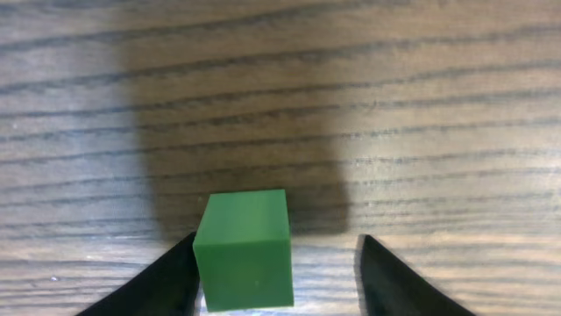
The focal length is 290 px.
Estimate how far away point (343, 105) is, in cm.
9.4
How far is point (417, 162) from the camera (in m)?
0.101
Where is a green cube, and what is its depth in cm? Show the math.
Location: (242, 240)
Edges: (194, 254), (290, 246)
Apparent size = sqrt((290 - 194)^2 + (254 - 246)^2) = 96 px
True size: about 2.5 cm
Distance from the camera = focal length * true size / apparent size = 290 * 2.5 / 96 = 7.6 cm
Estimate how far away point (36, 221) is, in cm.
10.4
